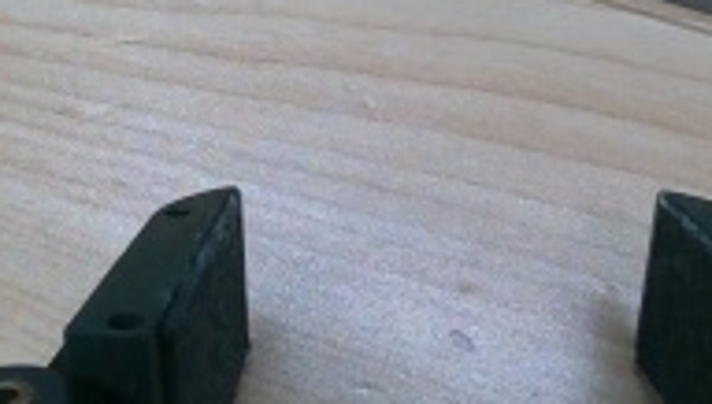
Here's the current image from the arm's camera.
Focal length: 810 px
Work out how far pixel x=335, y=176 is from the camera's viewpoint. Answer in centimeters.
12.1
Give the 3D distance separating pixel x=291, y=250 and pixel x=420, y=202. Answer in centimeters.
2.0
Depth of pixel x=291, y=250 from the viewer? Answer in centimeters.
11.5
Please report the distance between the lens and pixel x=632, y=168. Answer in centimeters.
12.1
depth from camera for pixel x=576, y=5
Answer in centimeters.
13.8
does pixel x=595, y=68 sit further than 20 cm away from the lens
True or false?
false
